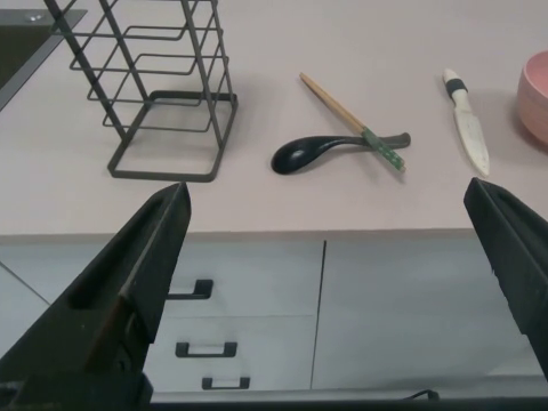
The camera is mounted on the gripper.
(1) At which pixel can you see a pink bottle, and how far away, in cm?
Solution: I can't tell, because I don't see any pink bottle.
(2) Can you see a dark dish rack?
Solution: yes
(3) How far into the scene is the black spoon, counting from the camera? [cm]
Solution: 38.9 centimeters
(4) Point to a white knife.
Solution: (464, 103)
